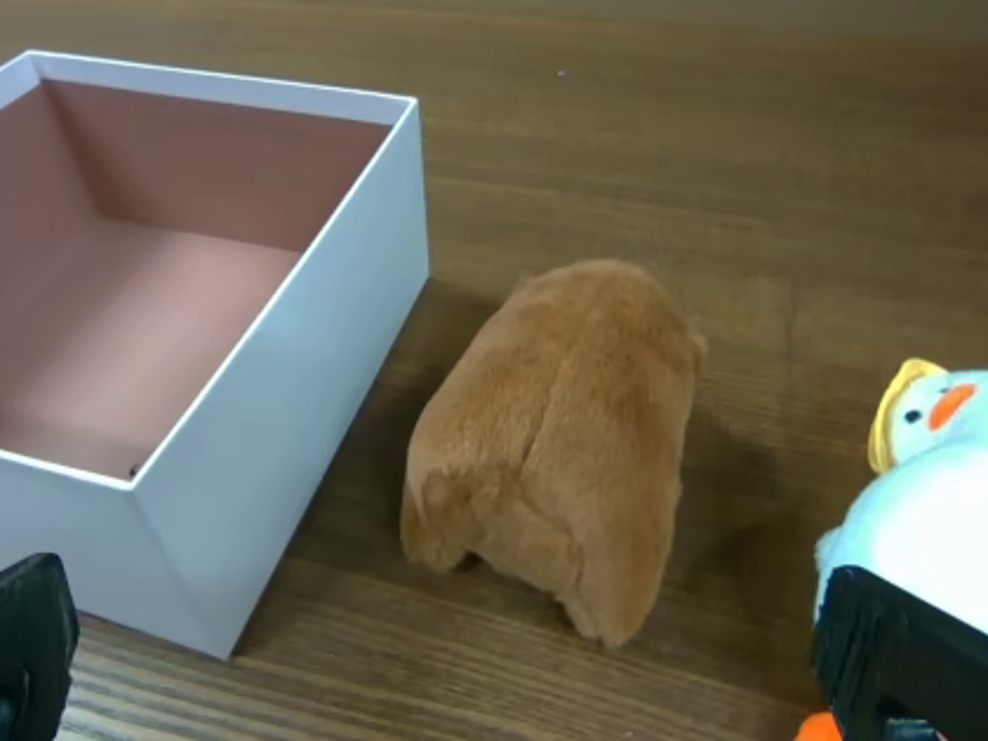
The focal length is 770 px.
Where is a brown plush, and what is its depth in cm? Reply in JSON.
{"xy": [542, 490], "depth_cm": 19.7}
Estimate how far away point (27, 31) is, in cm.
59.4
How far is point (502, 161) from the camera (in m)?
0.436
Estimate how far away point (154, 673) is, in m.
0.230
